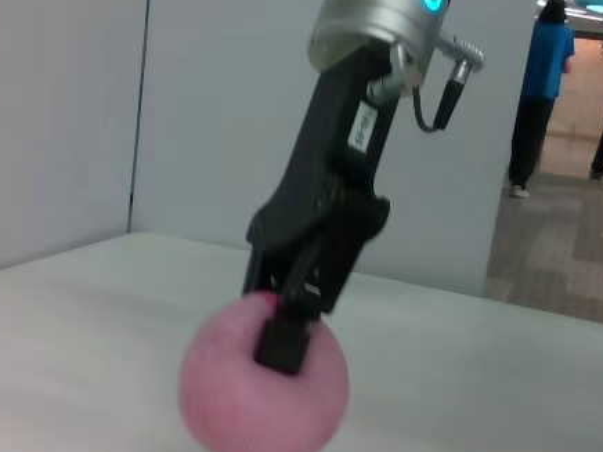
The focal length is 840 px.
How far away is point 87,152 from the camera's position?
765 mm

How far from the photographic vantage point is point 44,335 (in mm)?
553

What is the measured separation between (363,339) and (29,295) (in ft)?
0.818

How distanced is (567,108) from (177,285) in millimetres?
3798

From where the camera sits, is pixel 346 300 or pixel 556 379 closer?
pixel 556 379

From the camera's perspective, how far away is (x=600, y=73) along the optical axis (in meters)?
4.096

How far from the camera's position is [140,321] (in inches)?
23.52

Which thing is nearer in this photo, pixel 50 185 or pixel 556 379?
pixel 556 379

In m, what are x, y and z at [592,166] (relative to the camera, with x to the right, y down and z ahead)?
(1.437, -0.294, 4.189)

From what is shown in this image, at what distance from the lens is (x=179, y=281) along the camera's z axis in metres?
0.705

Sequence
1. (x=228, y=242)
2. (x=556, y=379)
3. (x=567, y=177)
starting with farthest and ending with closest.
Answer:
(x=567, y=177) > (x=228, y=242) > (x=556, y=379)

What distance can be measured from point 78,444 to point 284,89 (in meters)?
0.463

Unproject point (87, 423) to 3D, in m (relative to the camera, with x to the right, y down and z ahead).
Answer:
(-0.111, 0.103, 0.438)

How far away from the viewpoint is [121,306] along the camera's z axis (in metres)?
0.627

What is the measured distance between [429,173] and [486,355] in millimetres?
222

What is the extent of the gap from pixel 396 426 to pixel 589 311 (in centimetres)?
218.0

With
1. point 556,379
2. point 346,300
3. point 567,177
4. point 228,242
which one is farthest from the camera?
point 567,177

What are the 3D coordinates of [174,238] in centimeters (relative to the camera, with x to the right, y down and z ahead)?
(-12.8, 1.3, 85.1)

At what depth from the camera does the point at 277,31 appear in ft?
2.599

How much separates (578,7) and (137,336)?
3925 mm

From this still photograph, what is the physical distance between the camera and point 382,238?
0.803 metres

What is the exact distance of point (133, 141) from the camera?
0.835 m
